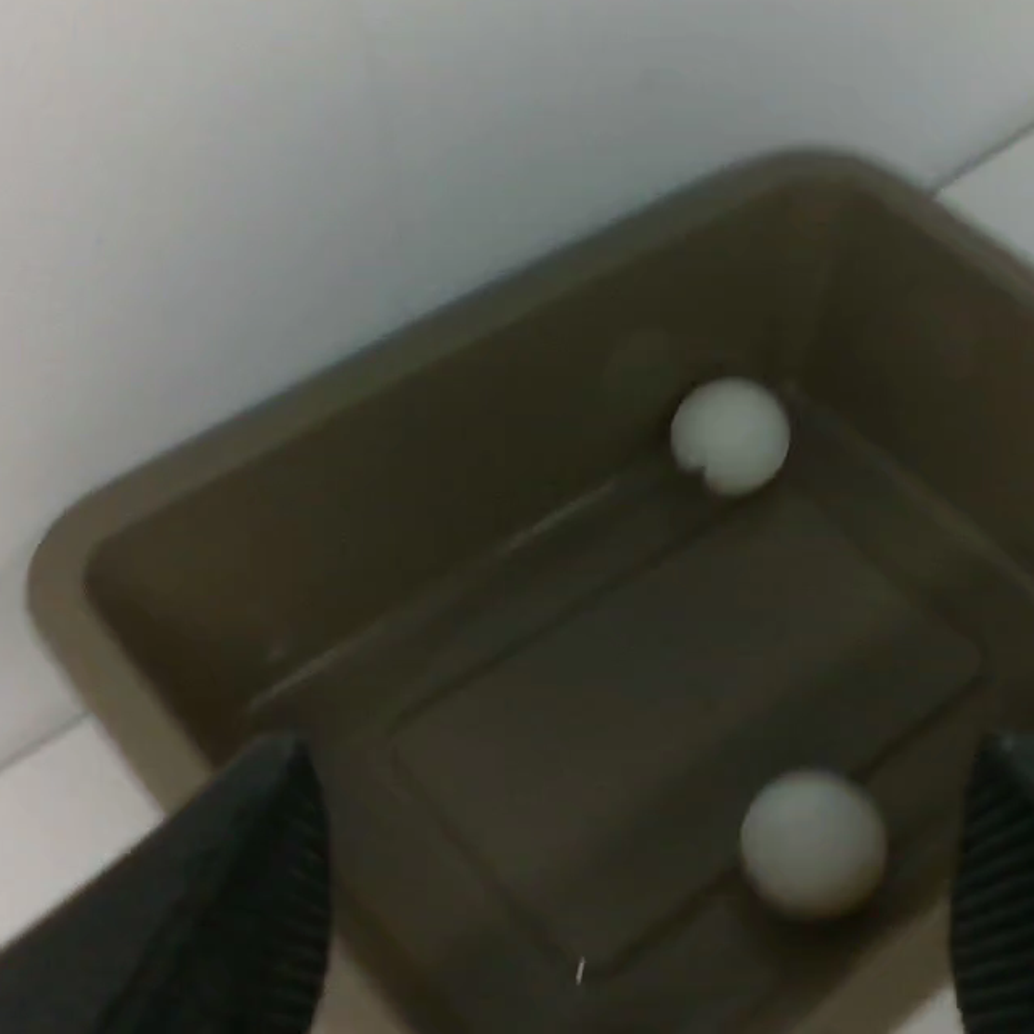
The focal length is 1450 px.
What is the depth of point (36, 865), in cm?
41.0
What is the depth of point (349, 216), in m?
0.38
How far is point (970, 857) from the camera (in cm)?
11.4
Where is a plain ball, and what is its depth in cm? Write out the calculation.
Pixel: (812, 838)
Edge pixels: (813, 771), (813, 918)
Apparent size = 918 - 771 = 147 px
True size: about 3.9 cm
Depth = focal length * true size / apparent size = 1450 * 3.9 / 147 = 38.5 cm
